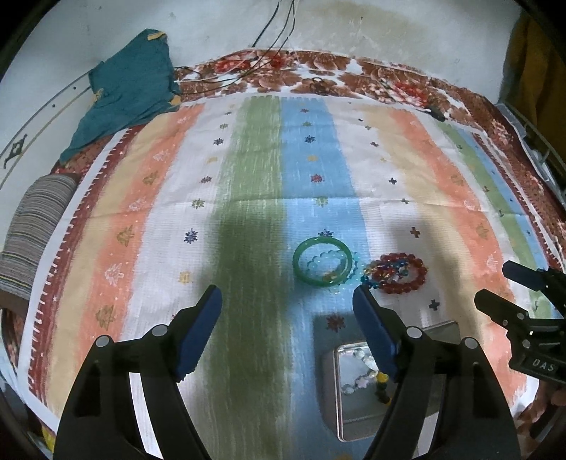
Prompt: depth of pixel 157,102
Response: 507 mm.

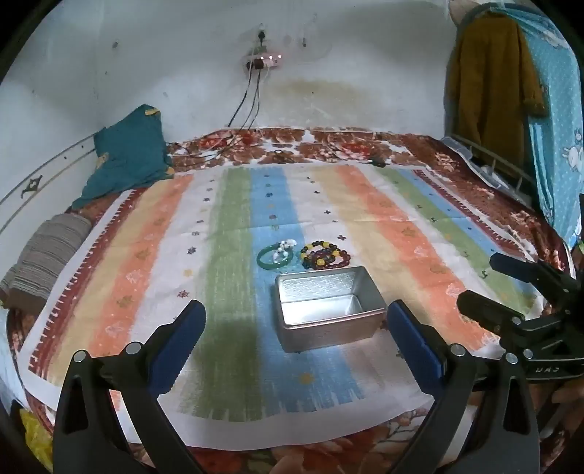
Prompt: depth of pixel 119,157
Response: 698 mm.

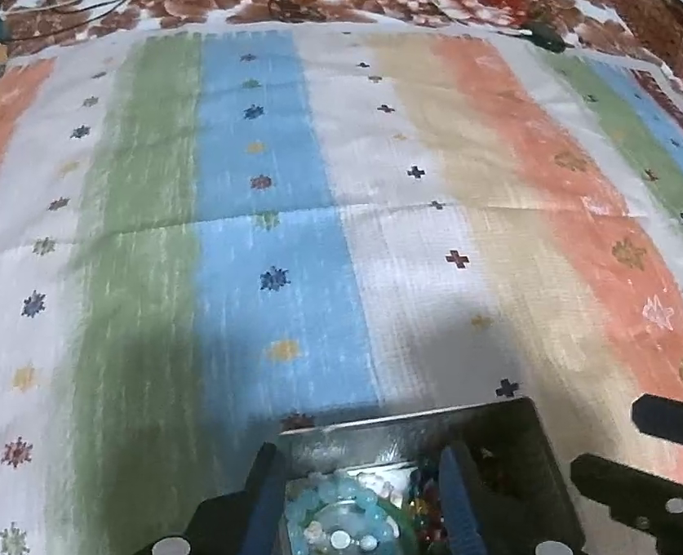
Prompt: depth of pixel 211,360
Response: 318 mm.

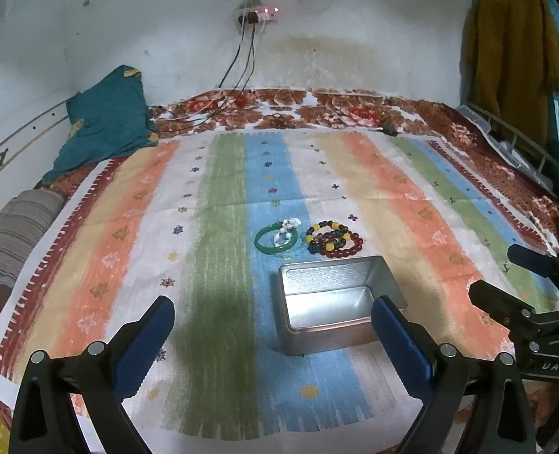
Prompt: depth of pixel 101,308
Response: 288 mm.

